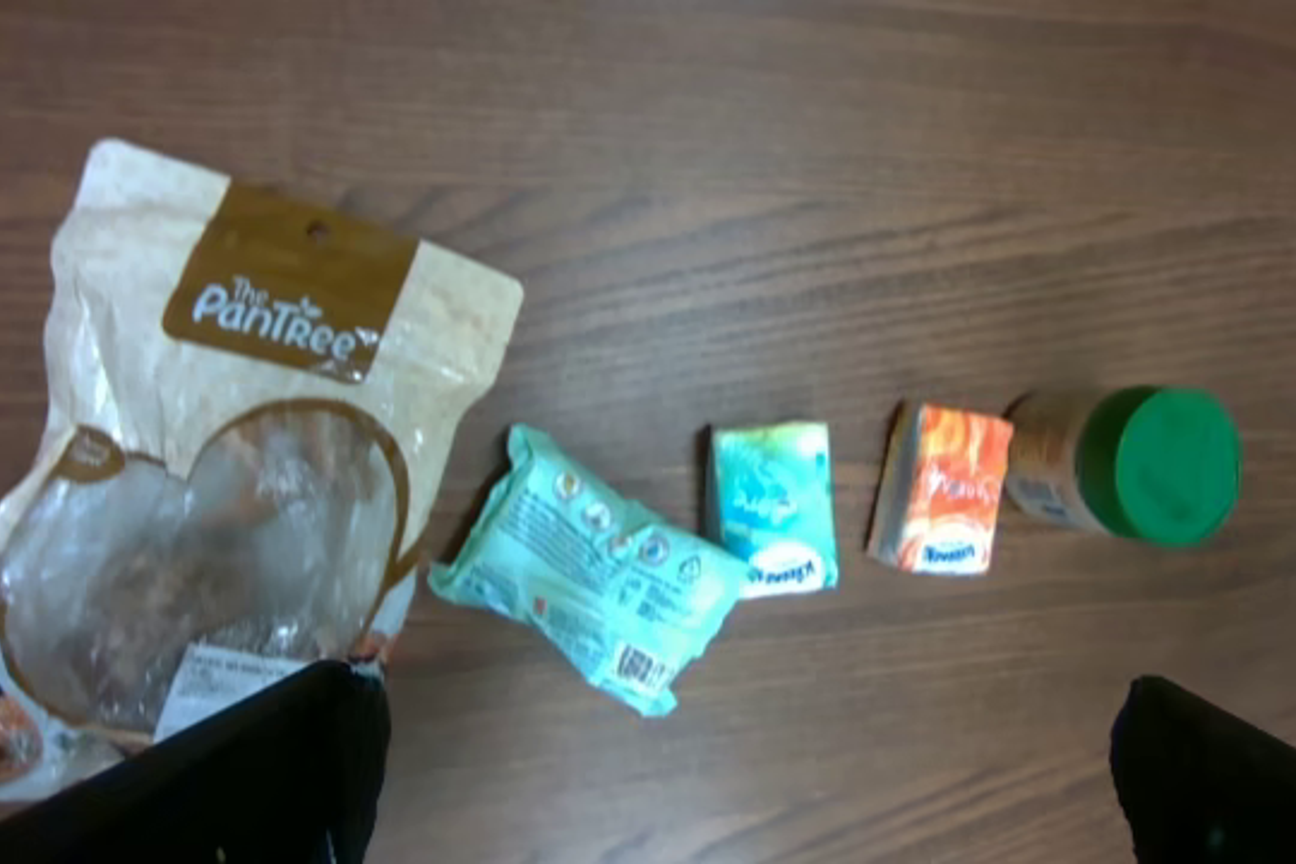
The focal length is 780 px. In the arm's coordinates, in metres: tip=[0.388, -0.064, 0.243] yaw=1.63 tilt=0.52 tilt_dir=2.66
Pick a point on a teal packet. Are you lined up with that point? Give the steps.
Teal packet: pixel (577, 562)
Spot straight below the gripper: (580, 512)
Error right in the image ≈ -0.001 m
Error up in the image ≈ -0.021 m
Image right, in the arm's axes = (cos(yaw), sin(yaw)) = (cos(1.63), sin(1.63)) = (-0.059, 0.998)
Image up, in the arm's axes = (-sin(yaw), cos(yaw)) = (-0.998, -0.059)
Move = error right × image right + error up × image up = -0.001 × (-0.059, 0.998) + (-0.021) × (-0.998, -0.059) = (0.021, 0.000) m
Target = tip + move = (0.388, -0.064) + (0.021, 0.000) = (0.409, -0.064) m
Length of the move = √(0.021² + 0.000²) = 0.021 m
Lined up (within 0.02 m)? 0.021 ≥ 0.02, so no
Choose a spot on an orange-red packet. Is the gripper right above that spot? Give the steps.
Orange-red packet: pixel (944, 466)
Spot straight below the gripper: (580, 512)
Error right in the image ≈ 0.160 m
Error up in the image ≈ 0.017 m
Image right, in the arm's axes = (cos(yaw), sin(yaw)) = (cos(1.63), sin(1.63)) = (-0.059, 0.998)
Image up, in the arm's axes = (-sin(yaw), cos(yaw)) = (-0.998, -0.059)
Move = error right × image right + error up × image up = 0.160 × (-0.059, 0.998) + 0.017 × (-0.998, -0.059) = (-0.026, 0.159) m
Target = tip + move = (0.388, -0.064) + (-0.026, 0.159) = (0.362, 0.095) m
Length of the move = √((-0.026)² + 0.159²) = 0.161 m
Lined up (within 0.02 m)? 0.161 ≥ 0.02, so no
